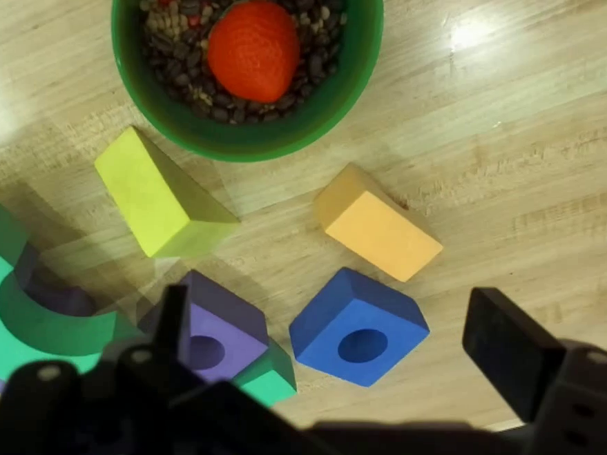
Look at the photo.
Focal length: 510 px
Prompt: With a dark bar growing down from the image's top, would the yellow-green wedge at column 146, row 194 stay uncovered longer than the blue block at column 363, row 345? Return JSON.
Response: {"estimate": "no"}

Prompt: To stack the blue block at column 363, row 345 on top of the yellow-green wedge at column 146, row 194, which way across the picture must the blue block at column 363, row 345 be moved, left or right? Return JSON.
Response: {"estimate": "left"}

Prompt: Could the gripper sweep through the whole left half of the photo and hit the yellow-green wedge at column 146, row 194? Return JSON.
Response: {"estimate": "yes"}

